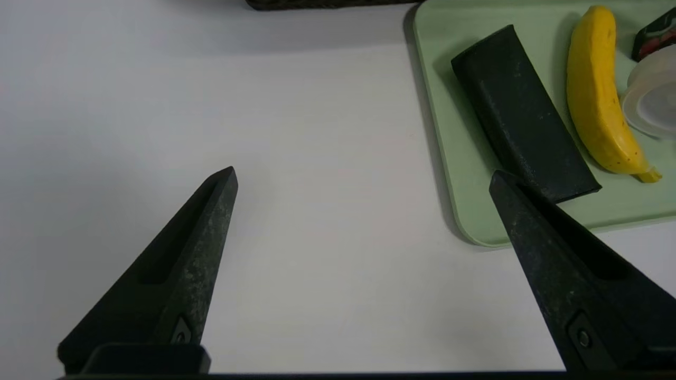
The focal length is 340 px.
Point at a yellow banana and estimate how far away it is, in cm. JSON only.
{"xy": [602, 127], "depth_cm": 32.7}
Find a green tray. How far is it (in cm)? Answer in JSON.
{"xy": [454, 22], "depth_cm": 37.4}
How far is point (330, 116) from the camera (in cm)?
33.1
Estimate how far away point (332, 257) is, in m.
0.300
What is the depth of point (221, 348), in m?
0.272
